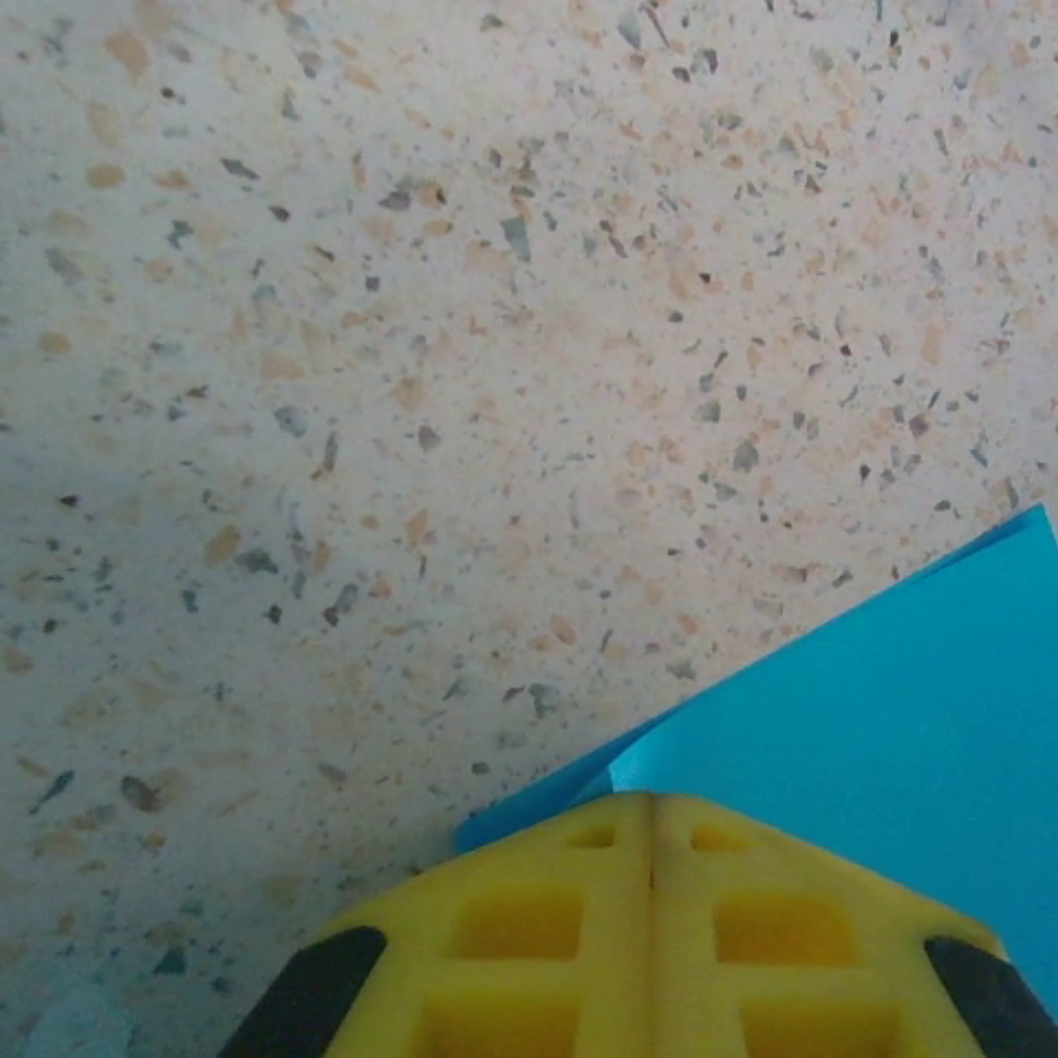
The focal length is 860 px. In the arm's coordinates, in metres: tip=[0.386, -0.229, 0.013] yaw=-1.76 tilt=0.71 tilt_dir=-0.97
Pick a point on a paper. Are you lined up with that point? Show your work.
Paper: at (926, 772)
Spot straight below the gripper: (639, 836)
Error right in the picture ≈ 0.045 m
Error up in the picture ≈ 0.001 m
Picture right, in the arm's axes = (cos(yaw), sin(yaw)) = (cos(-1.76), sin(-1.76)) = (-0.188, -0.982)
Picture up, in the arm's axes = (-sin(yaw), cos(yaw)) = (0.982, -0.188)
Move = error right × picture right + error up × picture up = 0.045 × (-0.188, -0.982) + 0.001 × (0.982, -0.188) = (-0.007, -0.044) m
Target = tip + move = (0.386, -0.229) + (-0.007, -0.044) = (0.379, -0.273) m
Length of the move = √((-0.007)² + (-0.044)²) = 0.045 m
Lined up (within 0.02 m)? 0.045 ≥ 0.02, so no
